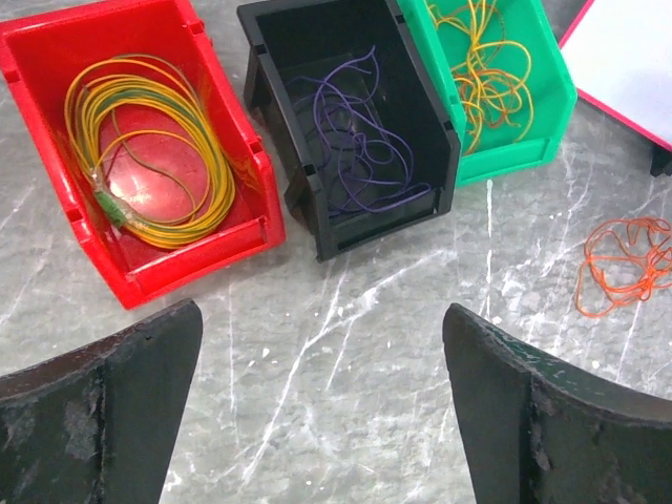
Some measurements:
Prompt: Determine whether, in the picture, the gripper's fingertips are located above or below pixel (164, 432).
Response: The gripper's fingertips appear above pixel (164, 432) in the picture.

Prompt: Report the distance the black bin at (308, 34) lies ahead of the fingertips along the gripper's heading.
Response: 0.28 m more.

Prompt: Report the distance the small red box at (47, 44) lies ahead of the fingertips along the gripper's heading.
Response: 0.19 m more.

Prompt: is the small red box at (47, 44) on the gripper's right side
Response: No.

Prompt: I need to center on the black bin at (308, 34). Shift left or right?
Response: Left, judging by the image.

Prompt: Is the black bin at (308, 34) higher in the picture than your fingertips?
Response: Yes.

